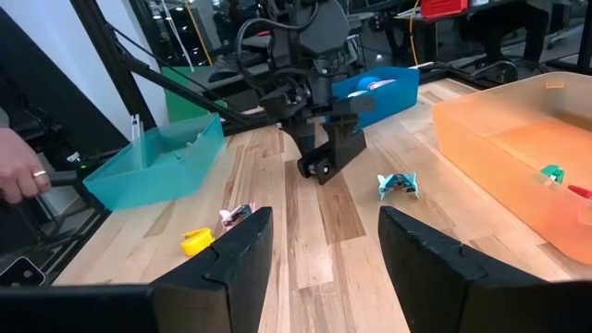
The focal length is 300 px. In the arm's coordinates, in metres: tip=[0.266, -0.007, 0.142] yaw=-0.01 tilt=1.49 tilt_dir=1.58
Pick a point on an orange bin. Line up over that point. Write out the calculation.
Orange bin: pixel (512, 129)
Spot straight below the gripper: below the image
Error right in the image ≈ 0.271 m
Error up in the image ≈ 0.327 m
Image right, in the arm's axes = (cos(yaw), sin(yaw)) = (cos(-0.01), sin(-0.01)) = (1.000, -0.010)
Image up, in the arm's axes = (-sin(yaw), cos(yaw)) = (0.010, 1.000)
Move = error right * image right + error up * image up = 0.271 * (1.000, -0.010) + 0.327 * (0.010, 1.000) = (0.274, 0.324) m
Target = tip + move = (0.266, -0.007) + (0.274, 0.324) = (0.540, 0.317) m
Distance to move = sqrt(0.274^2 + 0.324^2) = 0.424 m
Lined up before the move (within 0.02 m)? 0.424 >= 0.02, so no
